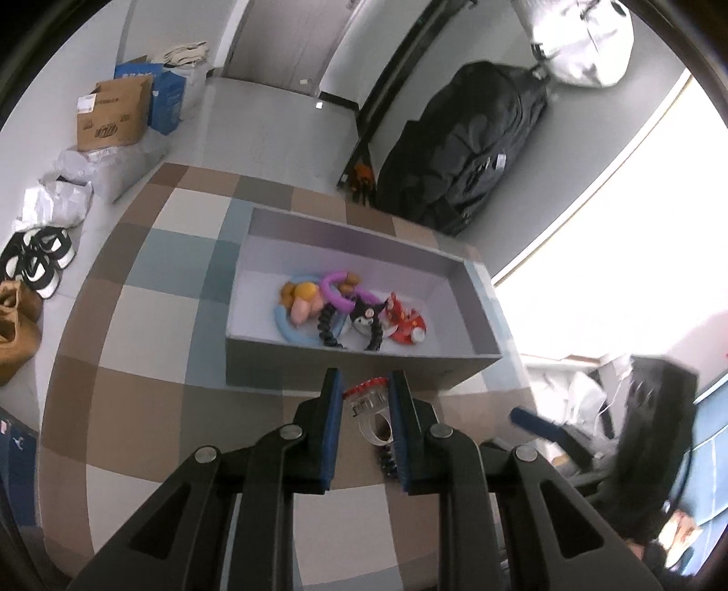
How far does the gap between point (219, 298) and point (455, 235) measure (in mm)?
540

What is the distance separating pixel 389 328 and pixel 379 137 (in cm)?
124.4

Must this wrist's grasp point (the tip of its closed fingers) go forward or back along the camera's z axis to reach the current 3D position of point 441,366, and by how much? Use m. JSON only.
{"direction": "forward", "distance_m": 0.040}

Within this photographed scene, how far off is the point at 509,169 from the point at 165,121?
1277mm

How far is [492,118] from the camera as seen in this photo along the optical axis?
34.8 centimetres

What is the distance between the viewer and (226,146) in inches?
38.27

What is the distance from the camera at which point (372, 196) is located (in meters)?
1.073

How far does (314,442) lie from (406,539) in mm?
139

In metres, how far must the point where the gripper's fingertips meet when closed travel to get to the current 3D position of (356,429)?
0.063

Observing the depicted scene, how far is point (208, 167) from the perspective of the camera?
856mm

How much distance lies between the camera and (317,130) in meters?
1.422

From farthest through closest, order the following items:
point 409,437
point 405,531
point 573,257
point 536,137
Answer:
point 573,257 → point 536,137 → point 405,531 → point 409,437

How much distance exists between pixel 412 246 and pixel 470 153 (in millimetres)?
333

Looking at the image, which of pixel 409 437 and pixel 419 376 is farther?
pixel 419 376

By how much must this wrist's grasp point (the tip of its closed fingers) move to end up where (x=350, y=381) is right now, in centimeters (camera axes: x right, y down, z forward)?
(-0.8, 0.9, 3.8)

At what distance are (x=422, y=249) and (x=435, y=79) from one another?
0.954m

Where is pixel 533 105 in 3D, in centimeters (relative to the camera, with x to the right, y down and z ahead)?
(31.1, -37.5, 33.7)

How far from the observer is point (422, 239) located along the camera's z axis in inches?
13.55

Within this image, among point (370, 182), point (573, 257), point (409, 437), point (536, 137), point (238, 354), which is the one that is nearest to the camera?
point (409, 437)

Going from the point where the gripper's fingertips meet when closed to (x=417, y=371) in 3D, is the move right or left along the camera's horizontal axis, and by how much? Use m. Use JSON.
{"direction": "right", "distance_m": 0.034}

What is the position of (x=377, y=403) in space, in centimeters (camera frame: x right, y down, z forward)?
(0.6, 4.2, 12.2)

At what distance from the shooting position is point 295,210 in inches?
10.69

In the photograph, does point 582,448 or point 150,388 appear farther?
point 582,448

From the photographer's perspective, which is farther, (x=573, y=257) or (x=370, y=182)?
(x=370, y=182)

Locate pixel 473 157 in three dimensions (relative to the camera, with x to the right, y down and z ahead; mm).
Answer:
(192, -267, 412)

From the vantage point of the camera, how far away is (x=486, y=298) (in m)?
0.335

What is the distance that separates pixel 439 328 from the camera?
0.818 feet
